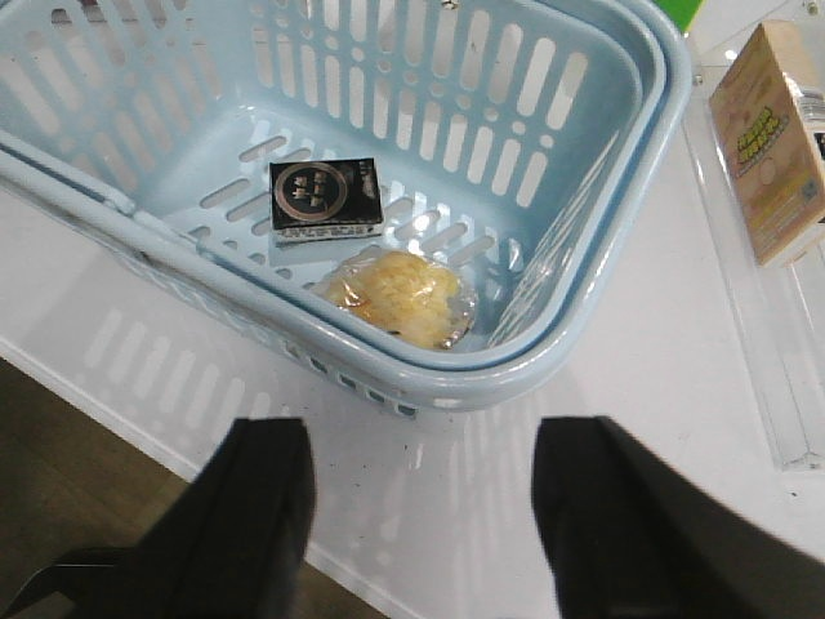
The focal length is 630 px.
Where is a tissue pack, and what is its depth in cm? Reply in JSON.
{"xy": [325, 196], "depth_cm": 42.9}
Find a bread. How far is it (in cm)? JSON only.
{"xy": [397, 297], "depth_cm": 36.9}
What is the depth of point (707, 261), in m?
0.466
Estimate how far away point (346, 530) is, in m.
0.371
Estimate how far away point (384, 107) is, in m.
0.435
